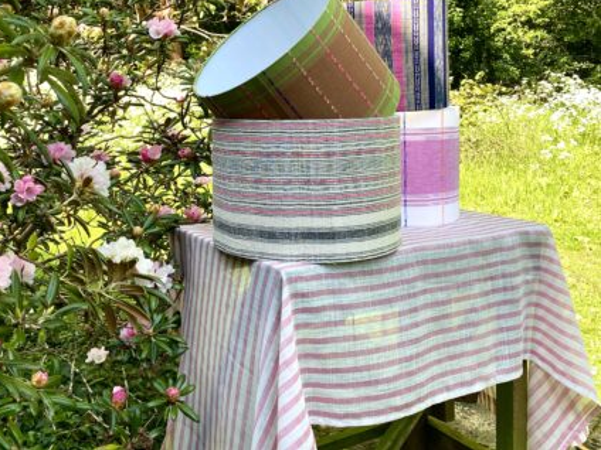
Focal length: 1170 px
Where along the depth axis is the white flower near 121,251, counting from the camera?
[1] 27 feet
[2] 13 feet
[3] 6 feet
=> [3]
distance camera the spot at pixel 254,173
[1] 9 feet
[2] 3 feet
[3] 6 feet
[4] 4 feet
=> [3]
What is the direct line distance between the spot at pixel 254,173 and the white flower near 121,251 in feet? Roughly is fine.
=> 1 foot.
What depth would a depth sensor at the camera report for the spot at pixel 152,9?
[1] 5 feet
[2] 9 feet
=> [2]
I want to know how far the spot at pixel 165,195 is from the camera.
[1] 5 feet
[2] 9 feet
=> [2]
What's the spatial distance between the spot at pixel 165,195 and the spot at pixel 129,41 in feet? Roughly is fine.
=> 1 foot.
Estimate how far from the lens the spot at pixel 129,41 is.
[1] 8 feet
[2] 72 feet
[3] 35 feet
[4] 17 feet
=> [1]
